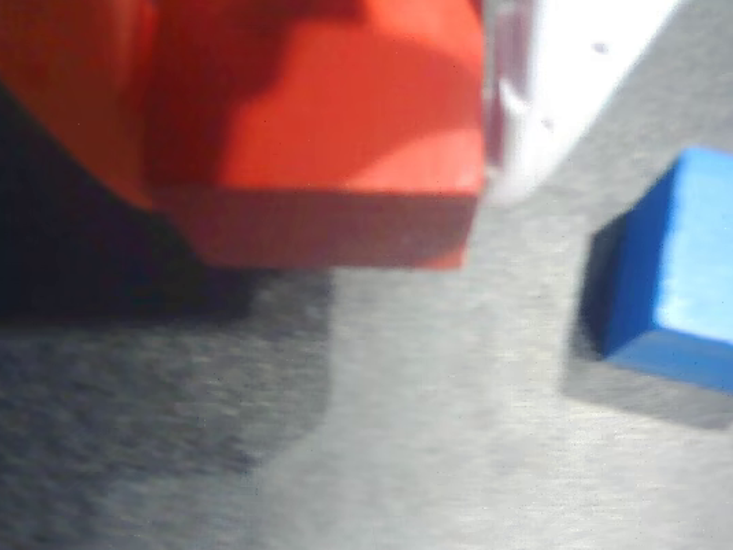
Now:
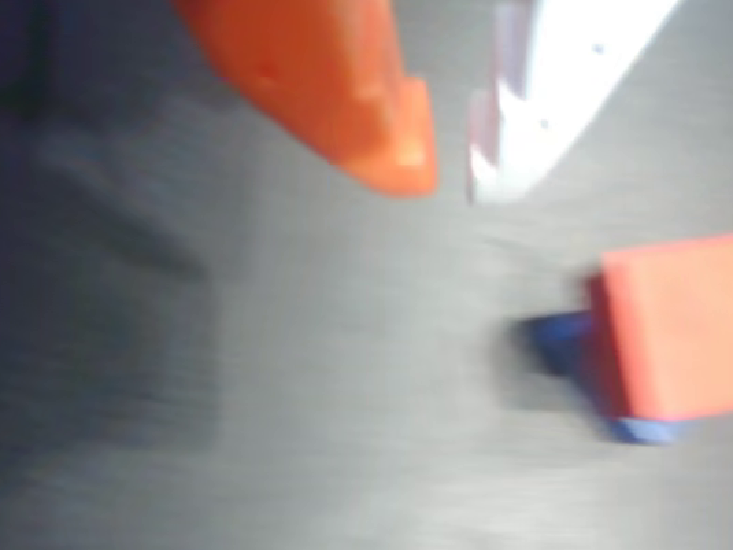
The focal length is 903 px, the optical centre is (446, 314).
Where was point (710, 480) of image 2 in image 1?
out of view
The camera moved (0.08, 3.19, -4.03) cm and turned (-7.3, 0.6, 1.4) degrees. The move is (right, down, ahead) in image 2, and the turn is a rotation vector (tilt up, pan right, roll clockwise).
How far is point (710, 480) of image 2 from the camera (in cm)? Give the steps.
Same point in image 1: out of view, so can't triangulate
Depth by eye ≈ 14.4 cm
